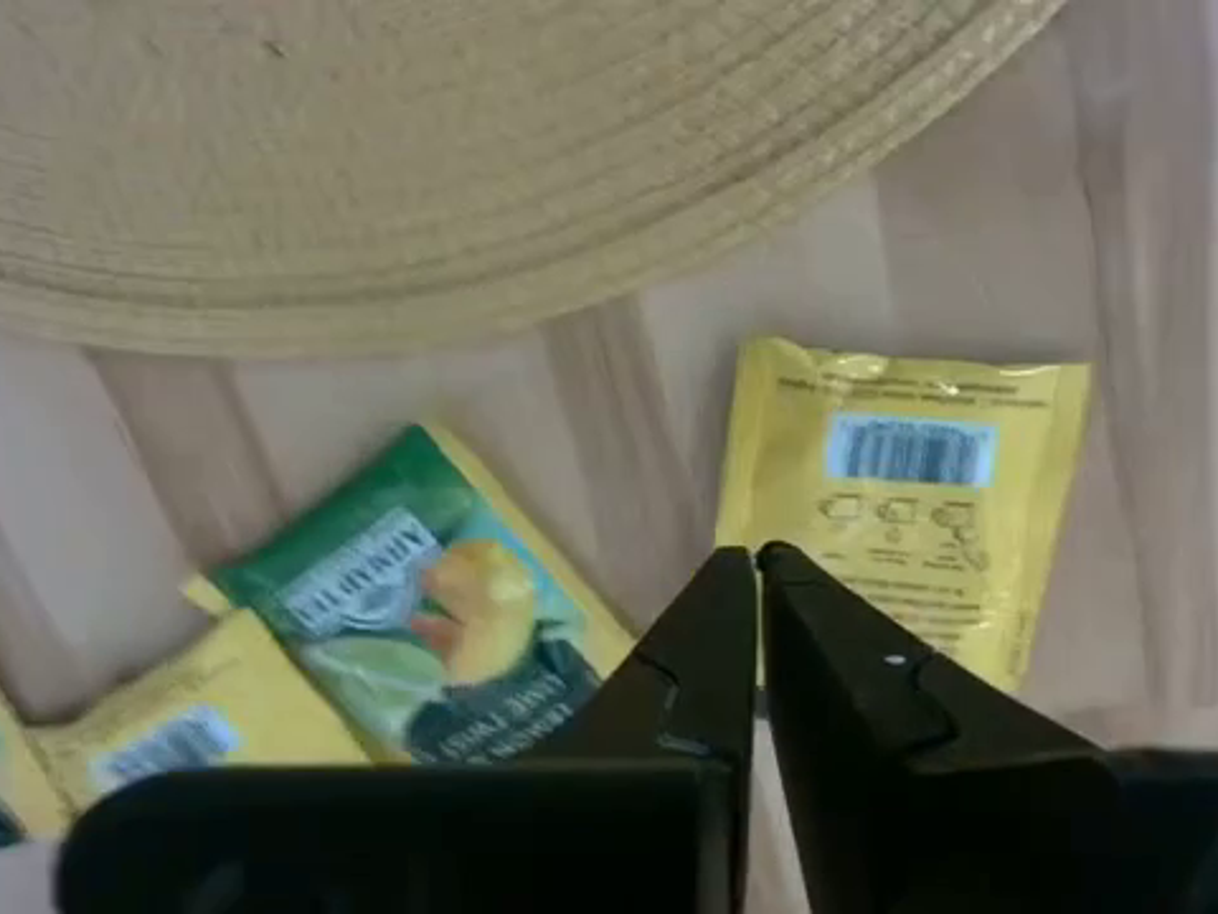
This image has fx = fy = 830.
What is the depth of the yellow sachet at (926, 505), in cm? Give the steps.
Real size ≈ 7.1 cm
Edge pixels: (722, 468), (1061, 530)
Apparent size = √((1061 − 722)² + (530 − 468)²) = 345 px
Depth = focal length × real size / apparent size = 830 × 7.1 / 345 = 17.1 cm
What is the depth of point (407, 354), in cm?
17.2
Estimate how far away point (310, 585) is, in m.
0.18
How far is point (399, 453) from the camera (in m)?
0.17
